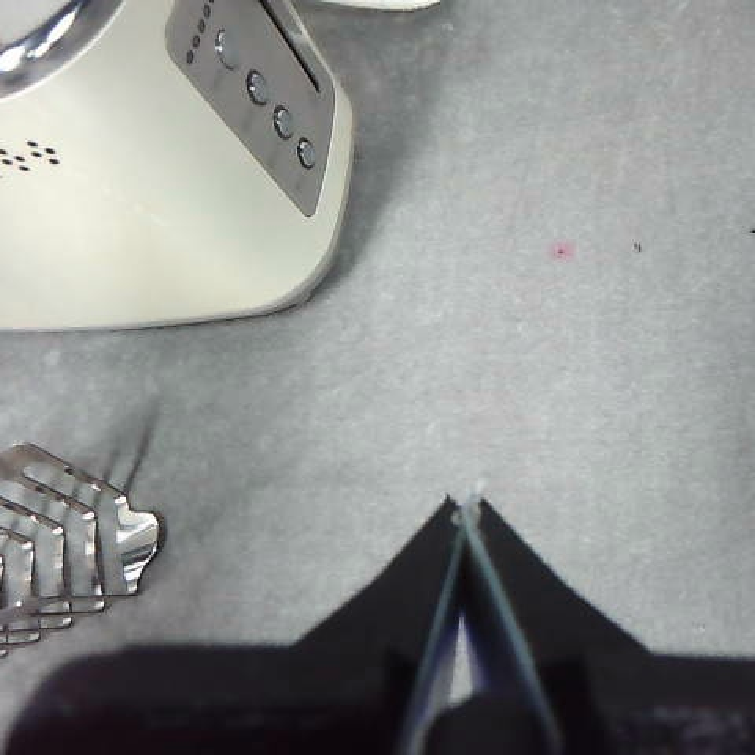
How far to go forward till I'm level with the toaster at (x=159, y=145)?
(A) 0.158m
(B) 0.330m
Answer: (A)
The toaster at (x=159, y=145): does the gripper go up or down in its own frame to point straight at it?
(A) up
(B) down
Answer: (A)
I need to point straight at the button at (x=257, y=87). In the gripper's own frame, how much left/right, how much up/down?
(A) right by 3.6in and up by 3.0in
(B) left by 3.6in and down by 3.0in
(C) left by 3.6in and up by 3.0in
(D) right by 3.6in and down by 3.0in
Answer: (C)
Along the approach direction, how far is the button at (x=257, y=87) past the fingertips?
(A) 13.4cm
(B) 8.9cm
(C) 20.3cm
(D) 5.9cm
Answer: (C)
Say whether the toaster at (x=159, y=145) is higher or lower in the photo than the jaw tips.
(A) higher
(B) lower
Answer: (A)
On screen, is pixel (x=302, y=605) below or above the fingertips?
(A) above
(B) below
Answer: (B)
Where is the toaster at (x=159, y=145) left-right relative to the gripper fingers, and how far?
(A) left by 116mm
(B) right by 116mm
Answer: (A)
